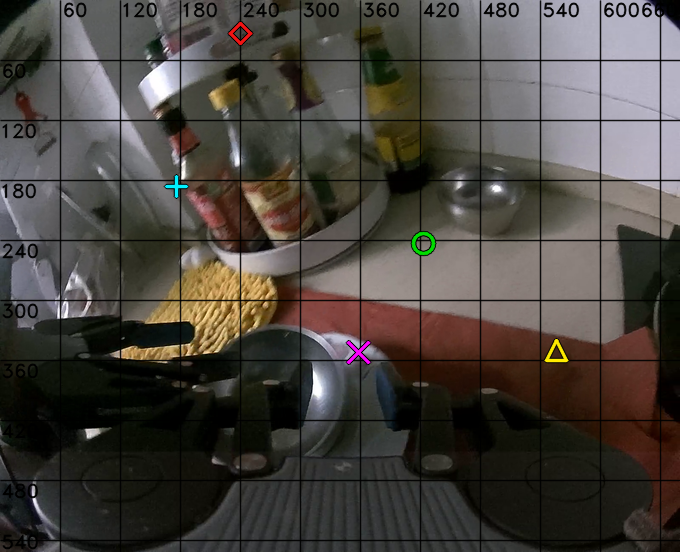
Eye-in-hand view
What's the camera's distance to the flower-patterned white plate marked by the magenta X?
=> roughly 11.3 in
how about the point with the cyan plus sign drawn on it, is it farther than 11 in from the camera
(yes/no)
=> yes
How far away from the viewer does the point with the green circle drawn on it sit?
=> roughly 15.6 in
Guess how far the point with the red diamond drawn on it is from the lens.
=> roughly 8.8 in
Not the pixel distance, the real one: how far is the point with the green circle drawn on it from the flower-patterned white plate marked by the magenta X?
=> roughly 7.3 in
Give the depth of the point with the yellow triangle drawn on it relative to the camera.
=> roughly 9.7 in
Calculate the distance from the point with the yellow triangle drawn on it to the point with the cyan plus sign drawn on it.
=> roughly 23.3 in
